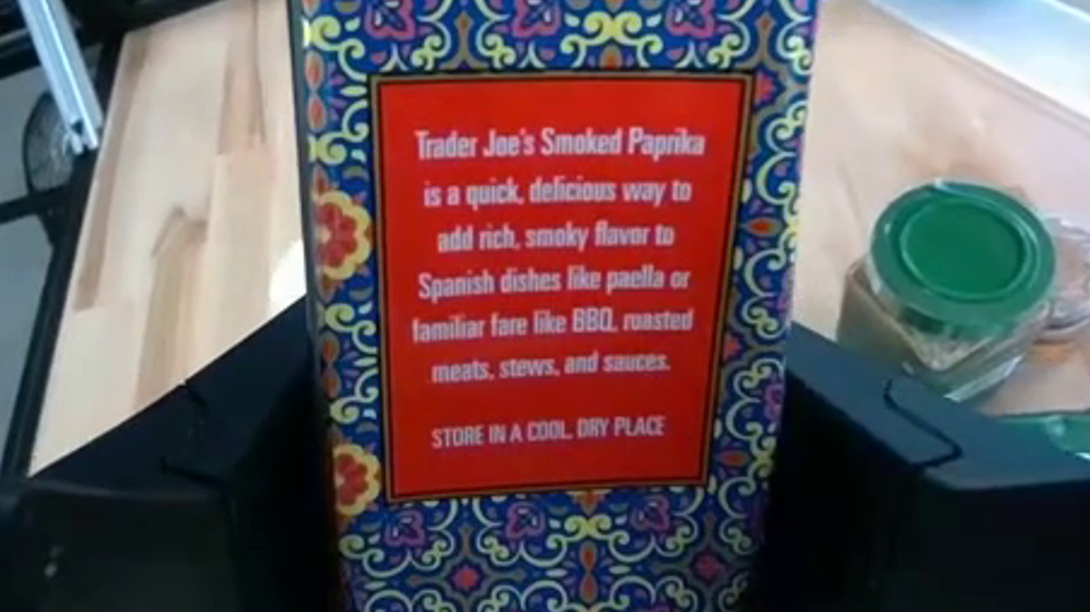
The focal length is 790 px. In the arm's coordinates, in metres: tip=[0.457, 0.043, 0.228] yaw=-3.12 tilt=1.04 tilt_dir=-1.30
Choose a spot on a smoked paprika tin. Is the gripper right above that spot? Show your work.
Smoked paprika tin: at (558, 174)
Spot straight below the gripper: (531, 323)
Offset right in the picture ≈ 0.016 m
Offset up in the picture ≈ -0.010 m, ignoring height (the point only appears above the landing spot because of the viewpoint)
Picture right, in the arm's axes = (cos(yaw), sin(yaw)) = (cos(-3.12), sin(-3.12)) = (-1.000, -0.022)
Picture up, in the arm's axes = (-sin(yaw), cos(yaw)) = (0.022, -1.000)
Move = offset right · picture right + offset up · picture up = 0.016 · (-1.000, -0.022) + (-0.010) · (0.022, -1.000) = (-0.016, 0.010) m
Goal = tip + move = (0.457, 0.043) + (-0.016, 0.010) = (0.441, 0.053) m
Length of the move = √((-0.016)² + 0.010²) = 0.019 m
Lined up (within 0.02 m)? 0.019 < 0.02, so yes
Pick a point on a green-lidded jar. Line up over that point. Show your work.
Green-lidded jar: at (956, 283)
Spot straight below the gripper: (531, 323)
Offset right in the picture ≈ 0.082 m
Offset up in the picture ≈ 0.055 m
Picture right, in the arm's axes = (cos(yaw), sin(yaw)) = (cos(-3.12), sin(-3.12)) = (-1.000, -0.022)
Picture up, in the arm's axes = (-sin(yaw), cos(yaw)) = (0.022, -1.000)
Move = offset right · picture right + offset up · picture up = 0.082 · (-1.000, -0.022) + 0.055 · (0.022, -1.000) = (-0.081, -0.057) m
Goal = tip + move = (0.457, 0.043) + (-0.081, -0.057) = (0.376, -0.014) m
Length of the move = √((-0.081)² + (-0.057)²) = 0.099 m
Lined up before moving (within 0.02 m)? 0.099 ≥ 0.02, so no
